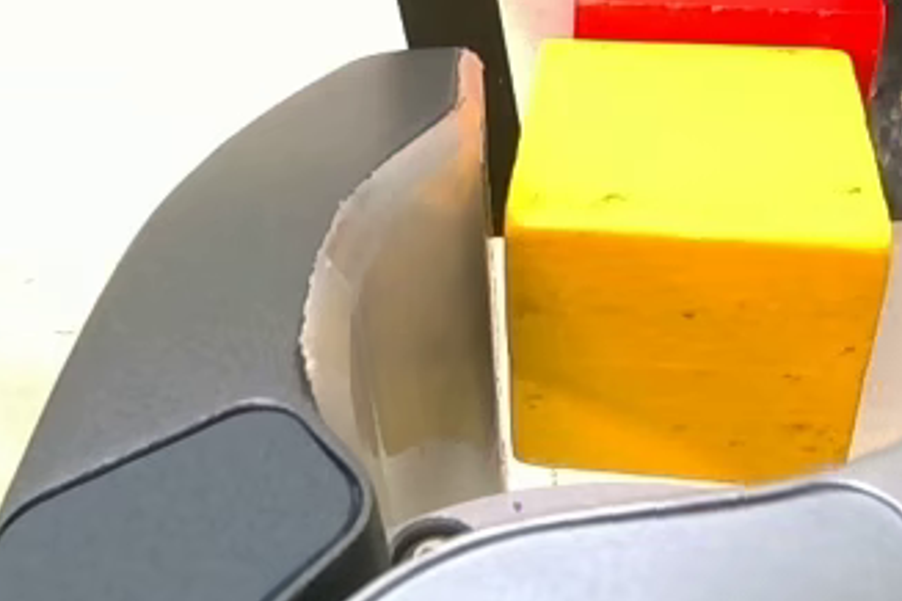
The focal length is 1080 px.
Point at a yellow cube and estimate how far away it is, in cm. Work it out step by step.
Pixel: (696, 227)
Opposite edges: (508, 257), (885, 266)
Apparent size = sqrt((885 - 508)^2 + (266 - 257)^2) = 377 px
Physical size ≈ 3.8 cm
Distance from the camera = focal length * physical size / apparent size = 1080 * 3.8 / 377 = 10.9 cm
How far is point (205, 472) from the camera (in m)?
0.070
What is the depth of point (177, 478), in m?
0.069
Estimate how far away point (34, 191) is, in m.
0.234
